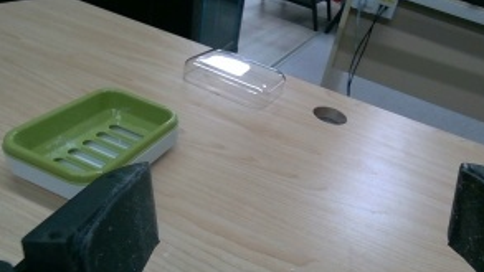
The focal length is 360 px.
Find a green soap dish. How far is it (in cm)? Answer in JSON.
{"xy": [108, 132], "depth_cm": 35.2}
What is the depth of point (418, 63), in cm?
140.5
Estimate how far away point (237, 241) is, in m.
0.29
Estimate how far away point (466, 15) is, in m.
1.25
